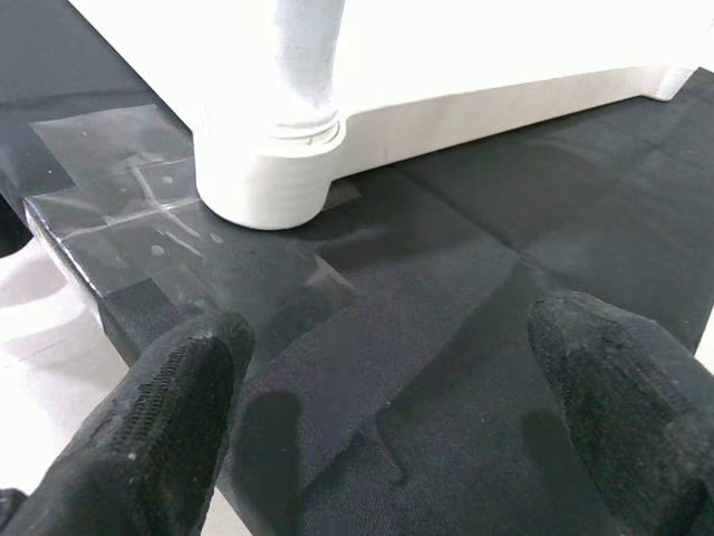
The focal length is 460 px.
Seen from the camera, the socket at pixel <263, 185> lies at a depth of 16.2cm.
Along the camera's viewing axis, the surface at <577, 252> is 22.4cm out.
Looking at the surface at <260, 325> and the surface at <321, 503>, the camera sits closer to the surface at <321, 503>.
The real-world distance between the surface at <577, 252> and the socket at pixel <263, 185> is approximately 15.6cm.
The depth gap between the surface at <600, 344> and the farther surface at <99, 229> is 8.2cm.
